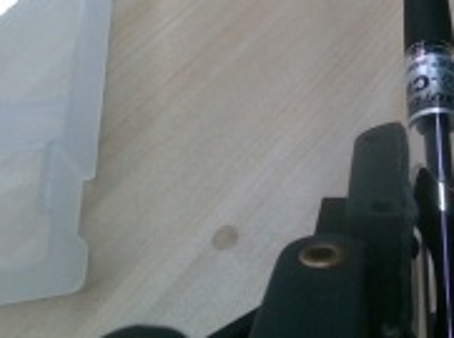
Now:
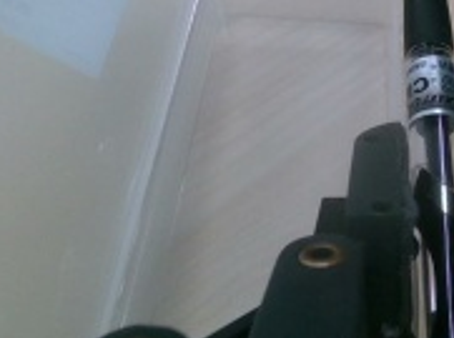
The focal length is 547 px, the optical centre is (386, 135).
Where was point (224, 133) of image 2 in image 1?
out of view
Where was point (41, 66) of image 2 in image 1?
out of view
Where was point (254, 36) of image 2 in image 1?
out of view
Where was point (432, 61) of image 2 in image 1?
moved
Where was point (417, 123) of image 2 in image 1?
on the gripper
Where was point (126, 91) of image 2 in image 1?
out of view
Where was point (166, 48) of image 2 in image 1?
out of view
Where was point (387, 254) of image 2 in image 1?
on the gripper
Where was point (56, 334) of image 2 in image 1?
out of view
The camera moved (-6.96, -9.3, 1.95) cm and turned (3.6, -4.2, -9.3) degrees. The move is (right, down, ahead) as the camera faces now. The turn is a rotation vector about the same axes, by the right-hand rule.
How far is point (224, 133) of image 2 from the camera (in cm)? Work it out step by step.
Match in image 1: out of view, so can't triangulate
Depth by eye ≈ 18.5 cm
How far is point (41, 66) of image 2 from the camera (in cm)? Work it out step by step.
Match in image 1: out of view, so can't triangulate
Depth by eye ≈ 14.3 cm
